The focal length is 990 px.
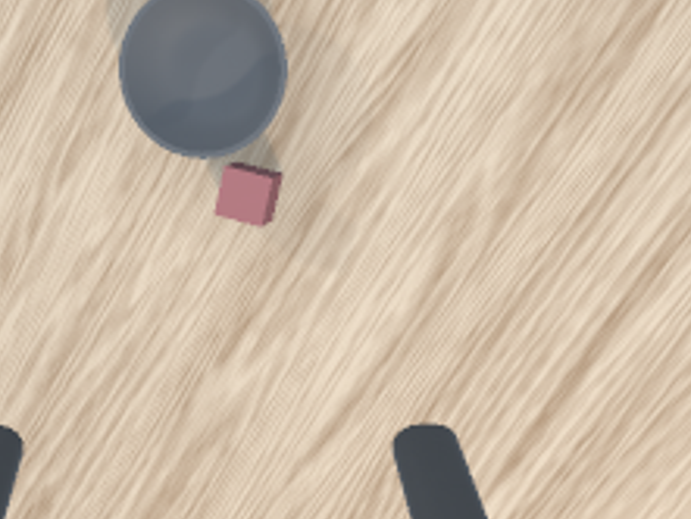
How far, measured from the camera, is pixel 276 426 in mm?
502

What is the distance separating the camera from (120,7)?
0.47 meters

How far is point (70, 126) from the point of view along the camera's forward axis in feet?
1.61

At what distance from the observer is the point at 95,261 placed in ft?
1.64

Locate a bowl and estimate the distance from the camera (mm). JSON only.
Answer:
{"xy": [201, 70], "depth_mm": 471}

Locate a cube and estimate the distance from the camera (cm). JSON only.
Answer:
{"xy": [248, 195], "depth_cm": 45.8}
